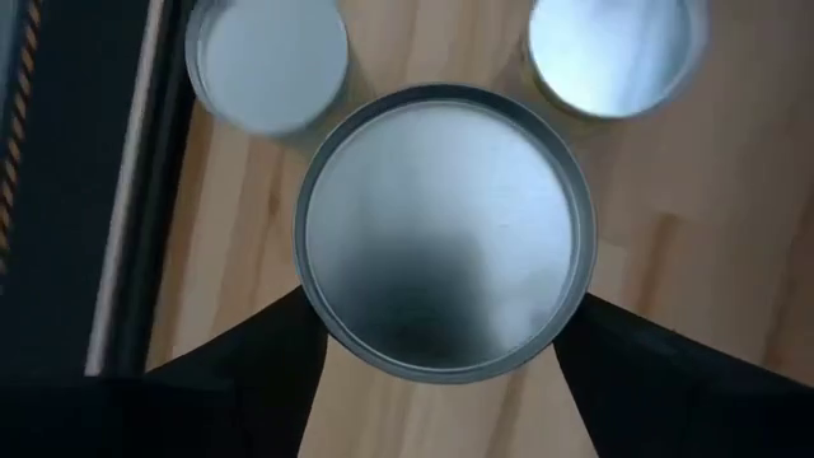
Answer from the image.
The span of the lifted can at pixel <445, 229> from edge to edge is 7 cm.
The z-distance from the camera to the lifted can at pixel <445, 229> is 9 cm.
